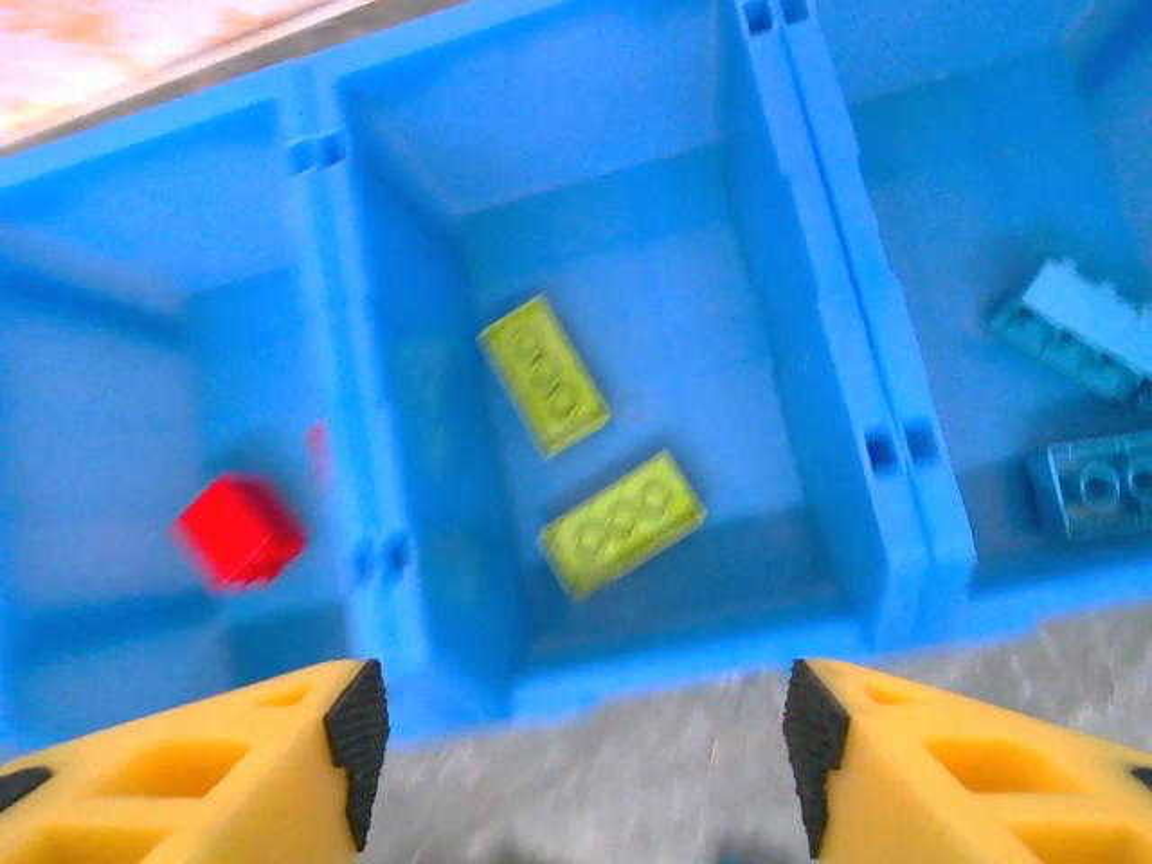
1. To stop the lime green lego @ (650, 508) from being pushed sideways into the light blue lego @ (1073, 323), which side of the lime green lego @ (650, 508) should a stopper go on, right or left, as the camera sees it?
right
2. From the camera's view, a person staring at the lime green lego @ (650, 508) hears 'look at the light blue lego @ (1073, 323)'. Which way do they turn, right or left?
right
